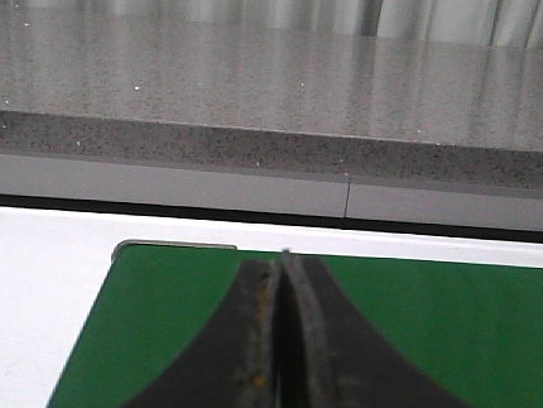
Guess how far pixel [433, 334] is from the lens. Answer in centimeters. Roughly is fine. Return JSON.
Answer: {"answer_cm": 35}
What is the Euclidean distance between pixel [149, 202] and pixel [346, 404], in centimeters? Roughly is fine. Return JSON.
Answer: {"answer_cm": 56}
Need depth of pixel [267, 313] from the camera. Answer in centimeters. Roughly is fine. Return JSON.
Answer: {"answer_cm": 10}
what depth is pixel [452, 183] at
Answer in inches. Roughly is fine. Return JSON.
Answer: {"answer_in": 23}
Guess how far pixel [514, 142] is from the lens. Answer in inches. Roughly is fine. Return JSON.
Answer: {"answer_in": 23}
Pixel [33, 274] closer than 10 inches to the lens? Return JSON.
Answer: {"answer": false}
